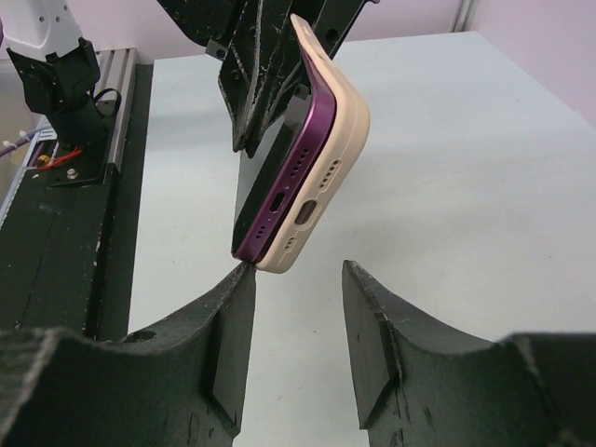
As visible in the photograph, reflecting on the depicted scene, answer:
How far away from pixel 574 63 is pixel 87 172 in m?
0.767

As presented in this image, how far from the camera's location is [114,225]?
45.0 centimetres

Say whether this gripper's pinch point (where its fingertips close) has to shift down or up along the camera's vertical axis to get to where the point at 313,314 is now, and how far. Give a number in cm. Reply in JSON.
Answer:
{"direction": "down", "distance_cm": 7.2}

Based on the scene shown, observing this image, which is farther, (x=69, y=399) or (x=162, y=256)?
(x=162, y=256)

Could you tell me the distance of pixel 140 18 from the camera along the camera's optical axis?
700 millimetres

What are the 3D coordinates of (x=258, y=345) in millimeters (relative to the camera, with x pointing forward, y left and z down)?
(345, 42, 114)

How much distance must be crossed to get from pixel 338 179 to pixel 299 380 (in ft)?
0.824

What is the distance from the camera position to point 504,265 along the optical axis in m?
0.406

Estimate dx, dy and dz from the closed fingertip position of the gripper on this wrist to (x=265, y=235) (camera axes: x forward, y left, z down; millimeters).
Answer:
(-13, 12, -13)

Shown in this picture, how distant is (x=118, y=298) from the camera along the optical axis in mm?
383

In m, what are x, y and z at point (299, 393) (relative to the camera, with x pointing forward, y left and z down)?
(0.318, 0.002, 0.147)

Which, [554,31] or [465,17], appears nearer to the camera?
[554,31]

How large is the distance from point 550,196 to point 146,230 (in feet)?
1.710

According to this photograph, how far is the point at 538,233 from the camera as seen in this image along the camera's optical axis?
0.437 m

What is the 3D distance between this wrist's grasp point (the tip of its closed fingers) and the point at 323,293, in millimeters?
240

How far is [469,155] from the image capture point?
532 mm

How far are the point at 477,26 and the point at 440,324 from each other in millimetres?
944

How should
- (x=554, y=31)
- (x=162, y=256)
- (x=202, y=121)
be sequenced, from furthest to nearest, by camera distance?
(x=554, y=31) > (x=202, y=121) > (x=162, y=256)

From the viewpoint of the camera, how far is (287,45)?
7.89 inches

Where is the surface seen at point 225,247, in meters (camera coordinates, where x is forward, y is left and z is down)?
(0.421, 0.088, 0.025)

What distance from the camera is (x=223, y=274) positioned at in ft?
1.301

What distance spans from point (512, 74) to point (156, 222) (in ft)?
2.268

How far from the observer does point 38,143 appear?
53.4 centimetres

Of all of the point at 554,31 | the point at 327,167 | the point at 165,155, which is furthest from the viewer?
the point at 554,31

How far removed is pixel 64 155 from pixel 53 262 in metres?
0.182

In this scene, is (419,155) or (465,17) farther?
(465,17)

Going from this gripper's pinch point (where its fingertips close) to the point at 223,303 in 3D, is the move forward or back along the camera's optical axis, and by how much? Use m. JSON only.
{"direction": "back", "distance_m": 0.053}
